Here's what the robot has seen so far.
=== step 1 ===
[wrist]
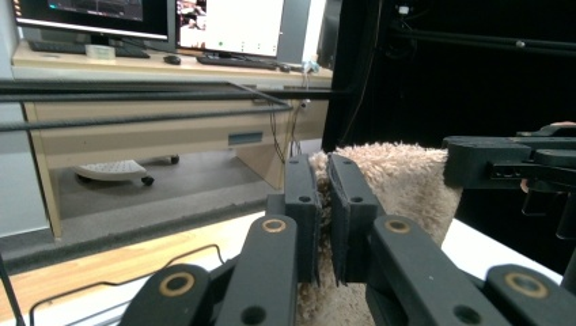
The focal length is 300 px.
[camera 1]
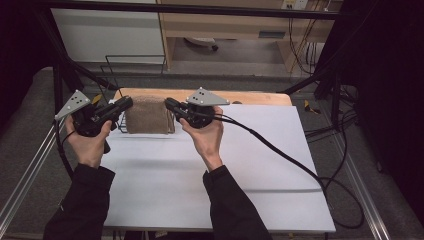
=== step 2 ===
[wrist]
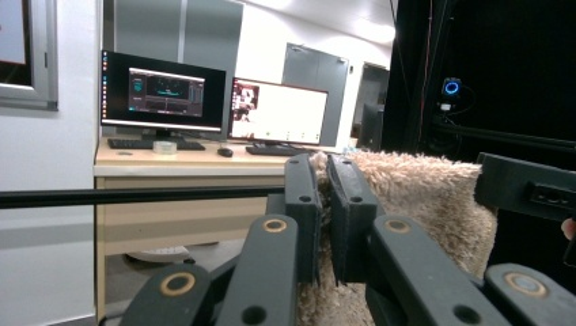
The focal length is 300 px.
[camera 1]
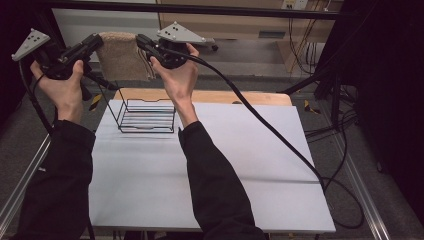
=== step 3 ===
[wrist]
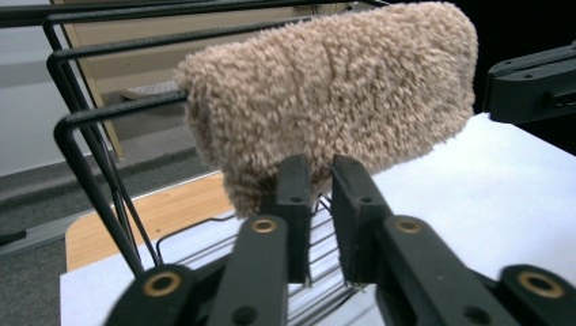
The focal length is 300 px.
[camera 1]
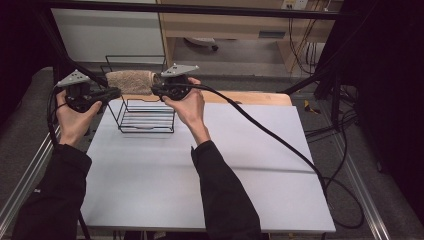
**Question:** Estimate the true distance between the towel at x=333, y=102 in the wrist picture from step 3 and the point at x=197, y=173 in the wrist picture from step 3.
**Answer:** 1.28 m.

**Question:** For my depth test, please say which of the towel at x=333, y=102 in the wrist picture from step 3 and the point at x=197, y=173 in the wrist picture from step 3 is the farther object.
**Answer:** The point at x=197, y=173 in the wrist picture from step 3.

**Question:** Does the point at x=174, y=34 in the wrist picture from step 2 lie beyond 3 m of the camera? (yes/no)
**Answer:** No.

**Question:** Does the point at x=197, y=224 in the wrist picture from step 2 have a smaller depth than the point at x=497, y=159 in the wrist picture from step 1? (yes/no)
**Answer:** No.

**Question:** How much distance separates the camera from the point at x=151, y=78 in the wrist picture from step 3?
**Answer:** 1.26 m.

